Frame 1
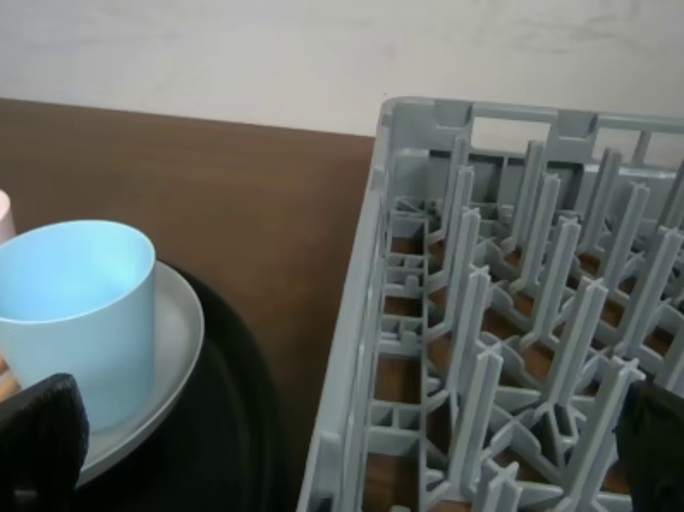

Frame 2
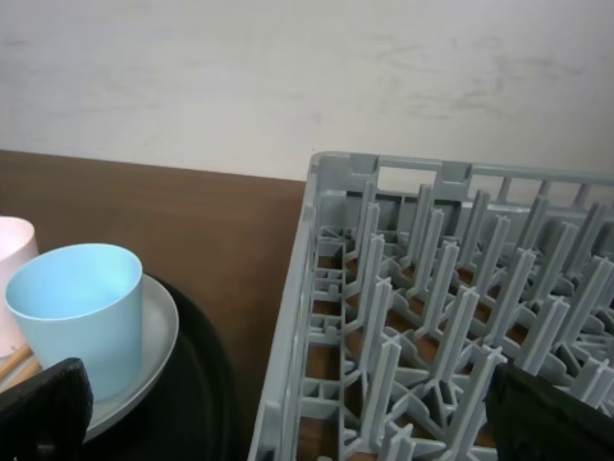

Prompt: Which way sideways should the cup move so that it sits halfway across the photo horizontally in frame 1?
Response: right

